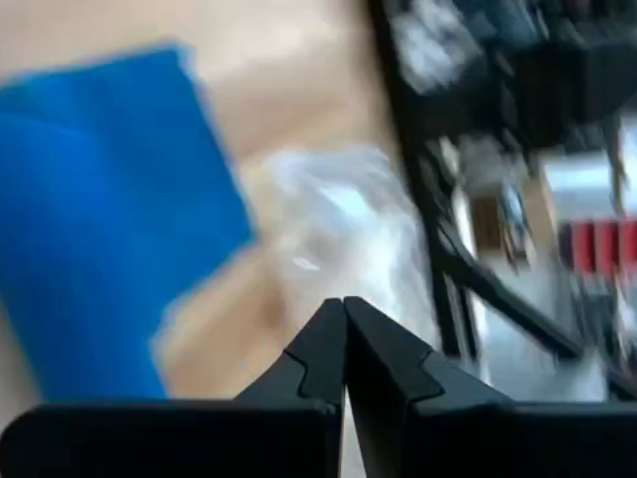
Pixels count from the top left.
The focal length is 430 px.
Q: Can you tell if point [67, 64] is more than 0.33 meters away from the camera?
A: Nope
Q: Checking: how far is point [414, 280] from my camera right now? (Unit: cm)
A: Measured from the camera, point [414, 280] is 42.6 centimeters away.
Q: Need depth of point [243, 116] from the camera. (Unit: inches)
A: The distance from the camera to point [243, 116] is 9.1 inches.
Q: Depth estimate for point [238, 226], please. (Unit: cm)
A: The range from the camera to point [238, 226] is 22.4 centimeters.
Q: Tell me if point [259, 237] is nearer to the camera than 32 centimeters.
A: Yep
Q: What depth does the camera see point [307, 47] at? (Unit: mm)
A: The camera sees point [307, 47] at a depth of 286 millimeters.
